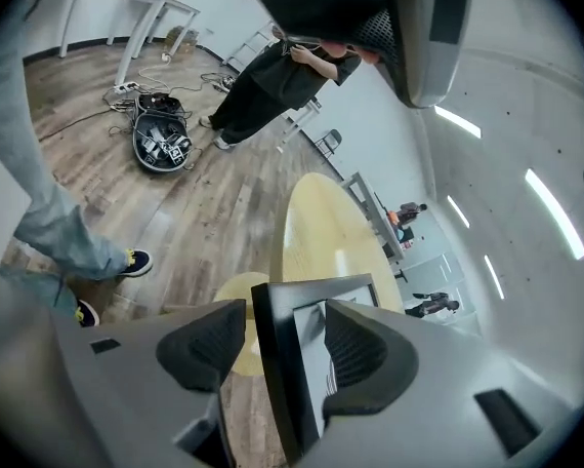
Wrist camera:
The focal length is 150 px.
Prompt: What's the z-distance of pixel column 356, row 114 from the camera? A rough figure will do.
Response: Roughly 316 centimeters.

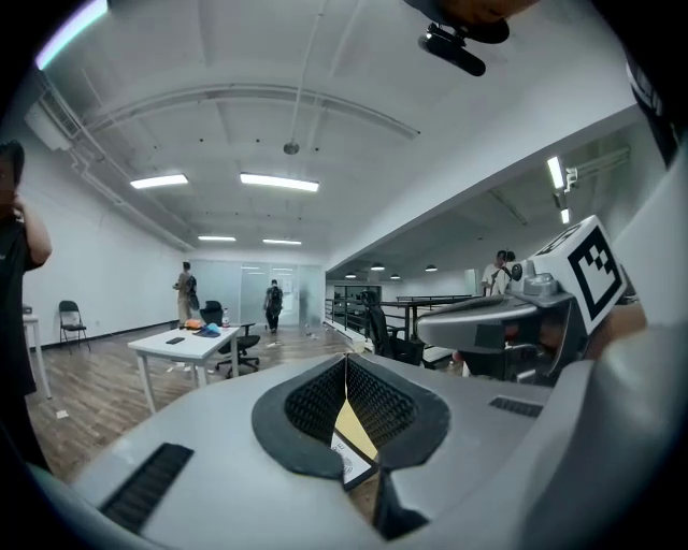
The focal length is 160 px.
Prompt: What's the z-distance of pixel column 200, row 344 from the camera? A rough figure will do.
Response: Roughly 87 centimeters.

